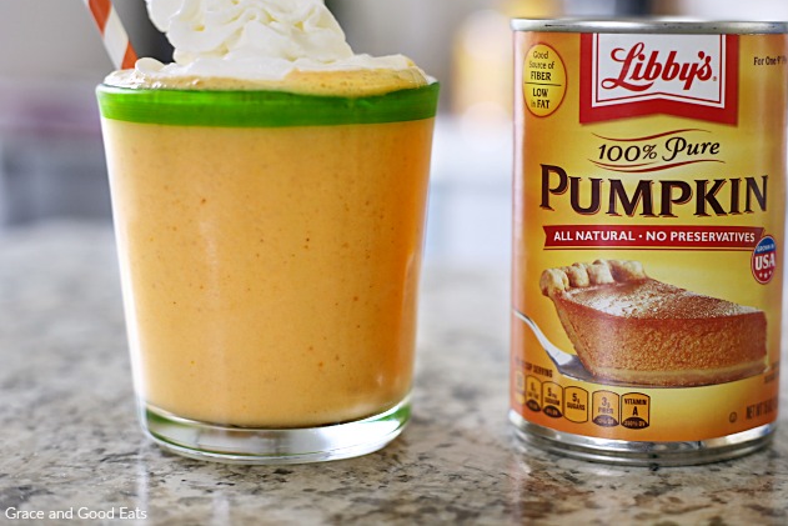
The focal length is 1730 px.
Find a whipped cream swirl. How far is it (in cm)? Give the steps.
Position in the image: (249, 24)
Opposite edges: (146, 6), (411, 61)
Size in the image = √((411 − 146)² + (61 − 6)²) = 271 px
Actual size ≈ 7.4 cm
Distance = focal length × actual size / size in the image = 1730 × 7.4 / 271 = 47.2 cm
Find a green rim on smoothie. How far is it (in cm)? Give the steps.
Position in the image: (262, 108)
Opposite edges: (100, 105), (435, 108)
Size in the image = √((435 − 100)² + (108 − 105)²) = 335 px
Actual size ≈ 8.6 cm
Distance = focal length × actual size / size in the image = 1730 × 8.6 / 335 = 44.4 cm
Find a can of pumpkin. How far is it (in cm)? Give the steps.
Position in the image: (648, 236)
Opposite edges: (641, 461), (652, 19)
Size in the image = √((652 − 641)² + (461 − 19)²) = 442 px
Actual size ≈ 11.7 cm
Distance = focal length × actual size / size in the image = 1730 × 11.7 / 442 = 45.8 cm
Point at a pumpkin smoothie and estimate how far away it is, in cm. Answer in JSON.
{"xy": [266, 223], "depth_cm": 45.2}
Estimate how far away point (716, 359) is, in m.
0.461
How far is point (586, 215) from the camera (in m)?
0.457
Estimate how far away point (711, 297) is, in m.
0.458
